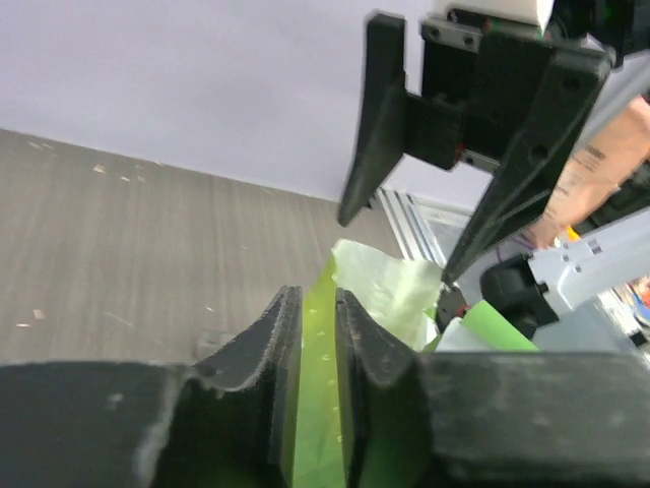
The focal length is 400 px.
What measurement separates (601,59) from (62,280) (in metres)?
0.428

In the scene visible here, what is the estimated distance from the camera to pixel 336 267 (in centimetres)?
21.8

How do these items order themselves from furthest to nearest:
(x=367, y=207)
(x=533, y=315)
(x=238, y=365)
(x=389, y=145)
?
(x=367, y=207), (x=533, y=315), (x=389, y=145), (x=238, y=365)

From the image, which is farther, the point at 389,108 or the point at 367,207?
the point at 367,207

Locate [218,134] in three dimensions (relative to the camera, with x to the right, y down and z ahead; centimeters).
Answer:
(-14.8, -15.4, 55.1)

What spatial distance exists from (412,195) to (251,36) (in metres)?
0.414

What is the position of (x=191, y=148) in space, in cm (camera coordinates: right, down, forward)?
(-18.6, -13.4, 54.9)

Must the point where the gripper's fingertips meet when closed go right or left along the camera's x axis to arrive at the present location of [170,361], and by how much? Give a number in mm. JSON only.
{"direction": "left", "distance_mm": 139}

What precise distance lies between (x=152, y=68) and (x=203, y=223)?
0.196 metres

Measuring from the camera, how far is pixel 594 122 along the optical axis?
2.172ft

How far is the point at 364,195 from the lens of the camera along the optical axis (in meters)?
0.261

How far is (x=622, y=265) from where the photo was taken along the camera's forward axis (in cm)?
39.8

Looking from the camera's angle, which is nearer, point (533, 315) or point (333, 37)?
point (533, 315)

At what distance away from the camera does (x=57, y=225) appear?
1.315ft

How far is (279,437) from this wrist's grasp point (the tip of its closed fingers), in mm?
81

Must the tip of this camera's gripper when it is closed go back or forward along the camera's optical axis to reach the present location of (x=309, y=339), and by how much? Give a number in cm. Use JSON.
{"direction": "forward", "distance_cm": 5.5}

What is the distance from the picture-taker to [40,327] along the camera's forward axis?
1.093 feet

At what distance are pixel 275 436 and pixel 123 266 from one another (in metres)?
0.392

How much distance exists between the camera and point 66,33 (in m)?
0.433

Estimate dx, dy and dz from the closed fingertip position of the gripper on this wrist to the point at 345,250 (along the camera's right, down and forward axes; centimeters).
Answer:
(1.4, -1.6, 7.2)

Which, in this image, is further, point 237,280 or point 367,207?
point 367,207

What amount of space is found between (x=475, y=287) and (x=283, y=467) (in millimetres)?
634

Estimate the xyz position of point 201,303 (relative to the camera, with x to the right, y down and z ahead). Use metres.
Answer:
(-0.130, 0.060, 0.418)

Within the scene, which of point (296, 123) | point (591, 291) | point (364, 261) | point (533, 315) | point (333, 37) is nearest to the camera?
point (364, 261)

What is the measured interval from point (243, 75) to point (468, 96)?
365 millimetres

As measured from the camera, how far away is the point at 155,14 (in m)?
0.440

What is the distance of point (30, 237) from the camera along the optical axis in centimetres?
38.1
